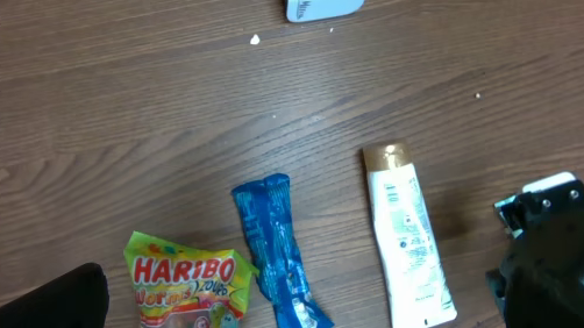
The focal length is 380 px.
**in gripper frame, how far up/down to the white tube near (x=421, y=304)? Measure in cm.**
It's 26 centimeters down.

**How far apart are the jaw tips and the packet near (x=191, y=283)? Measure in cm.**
About 30 centimeters from the packet near (x=191, y=283).

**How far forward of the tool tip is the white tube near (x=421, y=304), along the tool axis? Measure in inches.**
9 inches ahead.

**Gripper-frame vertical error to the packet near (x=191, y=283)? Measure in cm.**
Go 20 centimeters down.

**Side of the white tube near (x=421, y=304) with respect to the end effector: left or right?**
Right, that's it.

